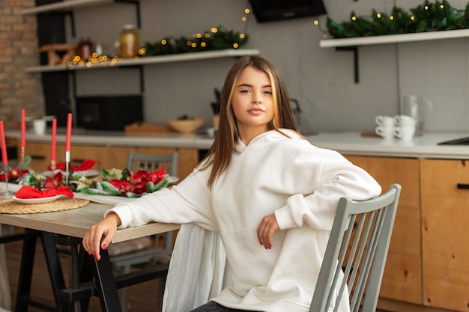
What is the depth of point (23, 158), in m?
2.806
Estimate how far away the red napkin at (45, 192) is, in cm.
224.2
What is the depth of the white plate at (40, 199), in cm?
223.6
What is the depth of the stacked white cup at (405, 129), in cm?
321.7
